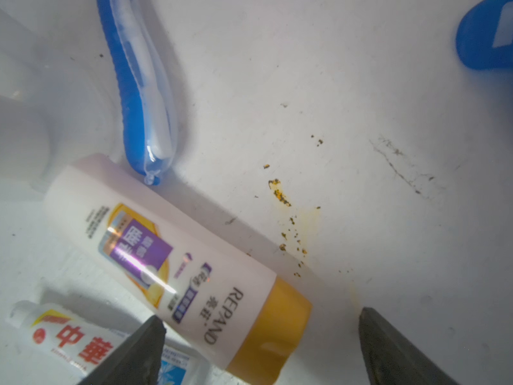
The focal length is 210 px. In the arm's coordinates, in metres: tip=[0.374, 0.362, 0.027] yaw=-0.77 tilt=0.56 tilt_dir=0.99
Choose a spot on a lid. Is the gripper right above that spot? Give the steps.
Lid: pixel (23, 306)
Going straight down, the gripper lands at: (250, 324)
Gap right in the picture ≈ -0.115 m
Gap up in the picture ≈ 0.001 m
Picture right, in the arm's axes = (cos(yaw), sin(yaw)) = (cos(-0.77), sin(-0.77)) = (0.718, -0.696)
Picture up, in the arm's axes = (-sin(yaw), cos(yaw)) = (0.696, 0.718)
Move = gap right × picture right + gap up × picture up = -0.115 × (0.718, -0.696) + 0.001 × (0.696, 0.718) = (-0.082, 0.081) m
Target = tip + move = (0.374, 0.362) + (-0.082, 0.081) = (0.292, 0.443) m
Distance to move = √((-0.082)² + 0.081²) = 0.115 m
Lined up (within 0.02 m)? 0.115 ≥ 0.02, so no
